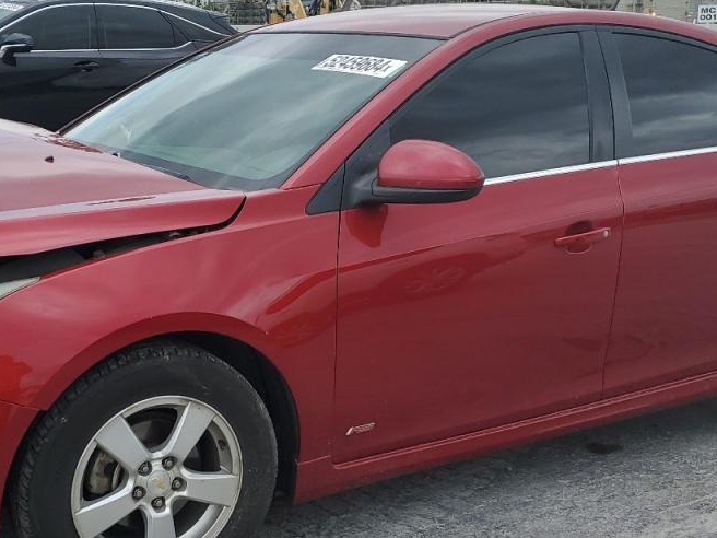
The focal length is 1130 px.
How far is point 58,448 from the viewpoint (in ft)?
8.65

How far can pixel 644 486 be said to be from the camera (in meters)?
3.99

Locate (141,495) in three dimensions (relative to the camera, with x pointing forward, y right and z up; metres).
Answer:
(2.79, -0.55, -0.57)

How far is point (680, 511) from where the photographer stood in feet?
12.4

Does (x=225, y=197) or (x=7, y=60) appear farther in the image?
(x=7, y=60)

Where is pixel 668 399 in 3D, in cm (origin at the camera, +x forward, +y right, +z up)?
(410, 110, -47)

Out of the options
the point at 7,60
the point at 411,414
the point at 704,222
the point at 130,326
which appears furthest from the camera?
the point at 7,60

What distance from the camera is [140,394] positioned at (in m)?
2.74

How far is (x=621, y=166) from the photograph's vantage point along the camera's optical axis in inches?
150

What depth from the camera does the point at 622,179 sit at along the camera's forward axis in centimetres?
378

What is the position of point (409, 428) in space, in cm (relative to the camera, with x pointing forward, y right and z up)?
(335, 15, -47)

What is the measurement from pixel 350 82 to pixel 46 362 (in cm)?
139

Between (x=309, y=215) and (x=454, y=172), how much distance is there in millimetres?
404

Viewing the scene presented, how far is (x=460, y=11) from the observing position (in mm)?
3922

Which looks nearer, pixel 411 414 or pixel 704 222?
pixel 411 414

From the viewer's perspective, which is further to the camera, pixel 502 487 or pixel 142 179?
pixel 502 487

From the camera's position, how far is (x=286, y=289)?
9.83 feet

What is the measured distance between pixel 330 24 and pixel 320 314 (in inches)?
54.9

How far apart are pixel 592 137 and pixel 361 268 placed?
1071mm

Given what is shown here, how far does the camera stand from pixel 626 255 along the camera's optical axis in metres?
3.76

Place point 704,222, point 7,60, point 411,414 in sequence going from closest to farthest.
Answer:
1. point 411,414
2. point 704,222
3. point 7,60

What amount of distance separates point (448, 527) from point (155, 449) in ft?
3.77

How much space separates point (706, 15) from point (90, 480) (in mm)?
34880
